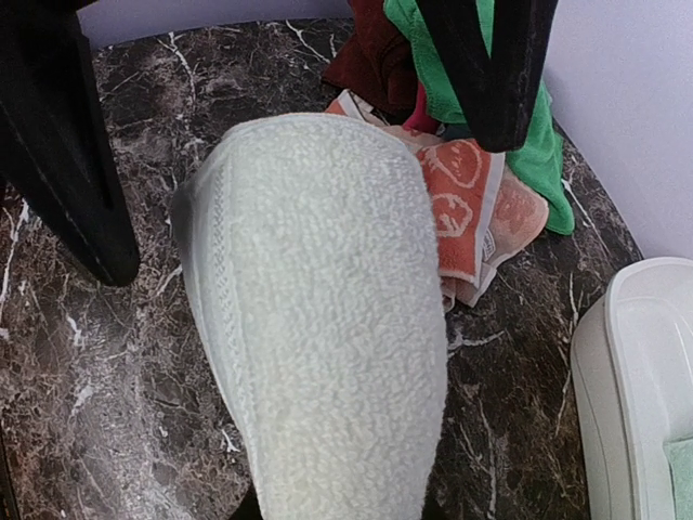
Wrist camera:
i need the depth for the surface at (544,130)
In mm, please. 327 millimeters.
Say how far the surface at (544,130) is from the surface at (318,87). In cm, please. 24.9 centimeters.
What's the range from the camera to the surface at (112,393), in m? 0.214 meters.
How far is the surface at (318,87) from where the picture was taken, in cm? 38.6 centimeters.
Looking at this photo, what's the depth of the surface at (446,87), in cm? 28.7 centimeters.
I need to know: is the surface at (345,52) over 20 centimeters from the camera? Yes.
